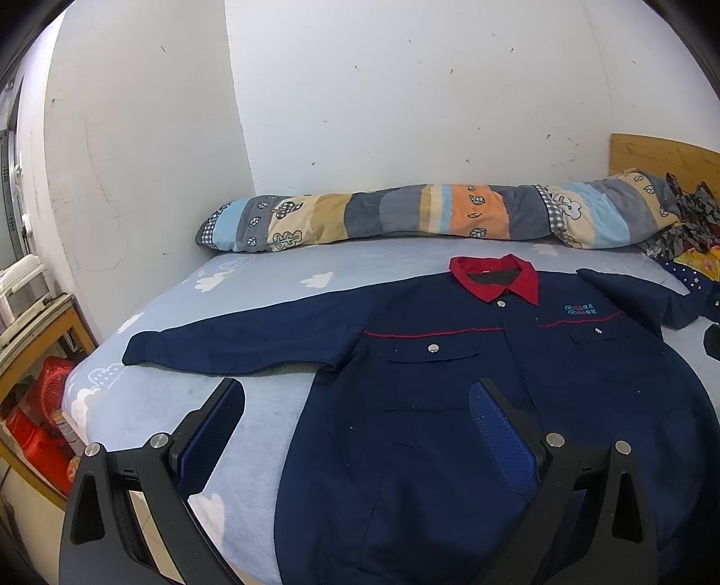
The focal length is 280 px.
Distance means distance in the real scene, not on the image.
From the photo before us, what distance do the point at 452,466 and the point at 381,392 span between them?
0.127 metres

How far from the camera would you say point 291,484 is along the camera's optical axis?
0.221 m

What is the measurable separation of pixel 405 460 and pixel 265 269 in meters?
0.674

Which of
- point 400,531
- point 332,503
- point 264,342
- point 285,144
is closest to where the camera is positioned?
point 400,531

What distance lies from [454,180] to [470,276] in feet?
2.756

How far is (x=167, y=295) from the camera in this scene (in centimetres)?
73.6

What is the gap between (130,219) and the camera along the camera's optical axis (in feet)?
2.130

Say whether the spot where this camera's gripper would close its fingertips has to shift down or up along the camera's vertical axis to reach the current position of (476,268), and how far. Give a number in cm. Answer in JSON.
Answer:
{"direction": "up", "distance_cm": 10.4}

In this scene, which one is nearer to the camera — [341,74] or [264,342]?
[264,342]

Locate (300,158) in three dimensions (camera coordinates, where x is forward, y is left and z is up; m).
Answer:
(1.226, 0.280, 0.710)

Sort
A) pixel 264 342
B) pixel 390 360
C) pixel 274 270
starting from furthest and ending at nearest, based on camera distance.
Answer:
pixel 274 270
pixel 264 342
pixel 390 360

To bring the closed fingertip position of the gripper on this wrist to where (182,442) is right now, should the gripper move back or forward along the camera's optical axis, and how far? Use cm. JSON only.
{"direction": "back", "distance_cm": 6.8}

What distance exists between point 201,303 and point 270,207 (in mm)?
433

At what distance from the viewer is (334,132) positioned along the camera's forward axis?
1131mm

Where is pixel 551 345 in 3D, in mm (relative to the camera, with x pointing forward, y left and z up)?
(315, -271, -62)

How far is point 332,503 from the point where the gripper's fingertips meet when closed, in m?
0.162

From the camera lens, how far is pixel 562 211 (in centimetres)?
59.5

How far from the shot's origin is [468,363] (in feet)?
1.084

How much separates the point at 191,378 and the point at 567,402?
538 mm

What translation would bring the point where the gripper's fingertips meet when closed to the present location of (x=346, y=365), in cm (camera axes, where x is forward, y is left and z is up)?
(22.7, 1.4, -4.9)

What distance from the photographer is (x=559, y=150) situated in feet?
3.036

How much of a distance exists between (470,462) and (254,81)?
5.350ft

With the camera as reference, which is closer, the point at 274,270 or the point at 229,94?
the point at 274,270

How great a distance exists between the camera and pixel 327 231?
2.761 feet

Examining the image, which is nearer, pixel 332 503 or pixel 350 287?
pixel 332 503

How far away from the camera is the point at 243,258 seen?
918 millimetres

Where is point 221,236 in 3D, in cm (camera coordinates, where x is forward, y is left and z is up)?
(91.9, 50.3, 23.9)
